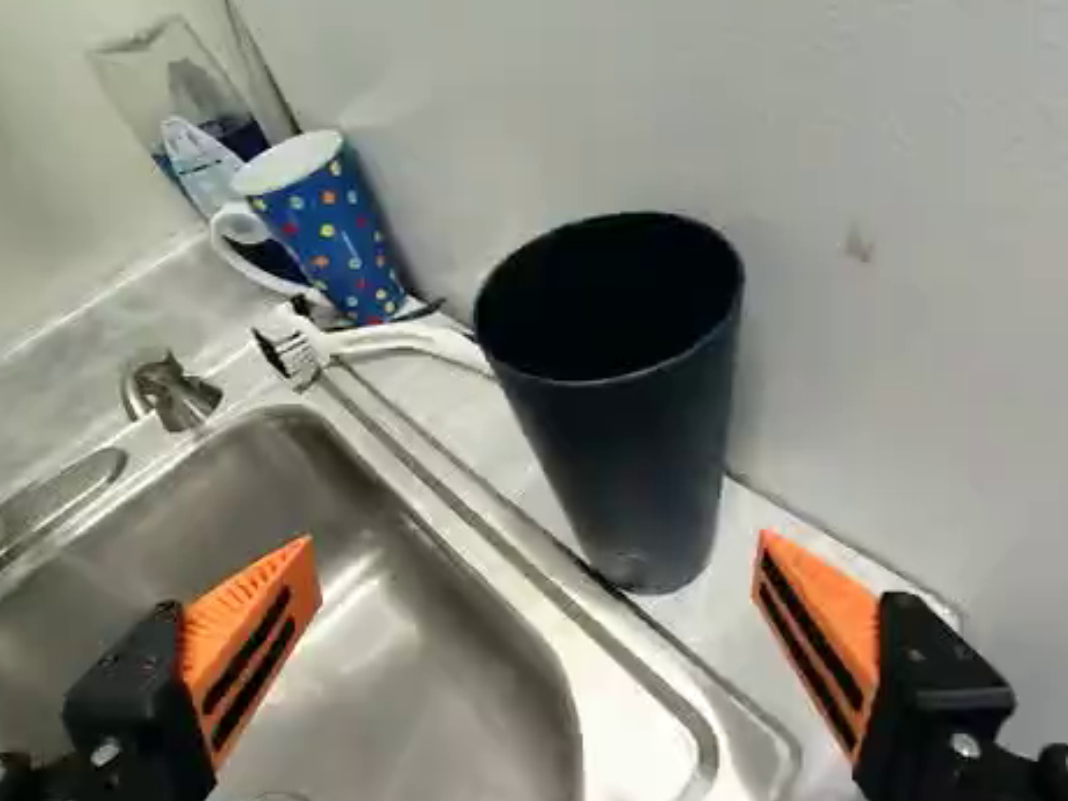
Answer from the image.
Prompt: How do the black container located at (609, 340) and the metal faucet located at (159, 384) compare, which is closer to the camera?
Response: The black container is nearer the lens.

